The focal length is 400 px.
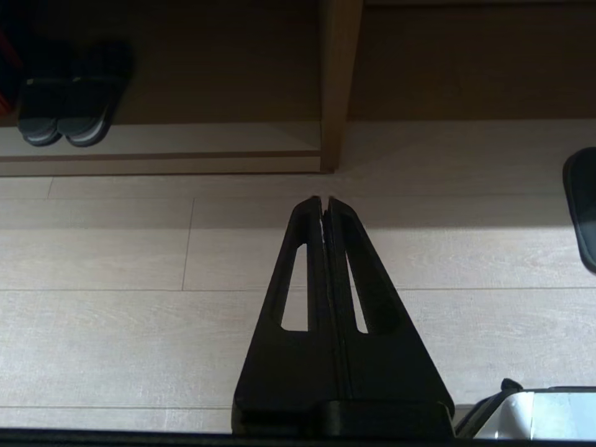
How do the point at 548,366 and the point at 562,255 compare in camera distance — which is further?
the point at 562,255

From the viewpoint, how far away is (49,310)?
2.360 feet

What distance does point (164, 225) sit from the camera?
31.31 inches

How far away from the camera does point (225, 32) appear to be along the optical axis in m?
0.93

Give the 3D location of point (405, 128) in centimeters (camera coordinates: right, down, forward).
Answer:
(23.4, -20.8, 89.5)

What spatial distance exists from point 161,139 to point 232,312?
14.47 inches

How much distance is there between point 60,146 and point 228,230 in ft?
1.23

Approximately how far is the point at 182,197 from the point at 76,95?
11.59 inches

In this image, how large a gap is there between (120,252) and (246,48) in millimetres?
521

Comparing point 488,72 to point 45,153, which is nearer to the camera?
point 45,153

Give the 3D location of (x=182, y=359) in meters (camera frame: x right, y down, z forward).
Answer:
(-0.197, 0.232, 0.679)

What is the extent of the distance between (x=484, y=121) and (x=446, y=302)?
16.93 inches

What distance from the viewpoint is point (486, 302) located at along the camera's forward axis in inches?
28.34

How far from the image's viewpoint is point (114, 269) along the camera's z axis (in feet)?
2.47

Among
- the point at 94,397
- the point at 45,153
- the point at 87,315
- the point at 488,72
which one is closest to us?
the point at 94,397

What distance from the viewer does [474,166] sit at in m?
0.85

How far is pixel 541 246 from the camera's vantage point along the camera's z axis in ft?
2.52

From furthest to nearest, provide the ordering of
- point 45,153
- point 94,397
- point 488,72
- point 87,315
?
point 488,72 → point 45,153 → point 87,315 → point 94,397

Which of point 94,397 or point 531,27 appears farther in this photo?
point 531,27

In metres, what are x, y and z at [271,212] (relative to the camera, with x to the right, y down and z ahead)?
(-0.053, -0.023, 0.807)

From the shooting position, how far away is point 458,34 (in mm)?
1022

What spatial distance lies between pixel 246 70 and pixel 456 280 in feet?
1.99

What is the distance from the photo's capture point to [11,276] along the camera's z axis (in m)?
0.75
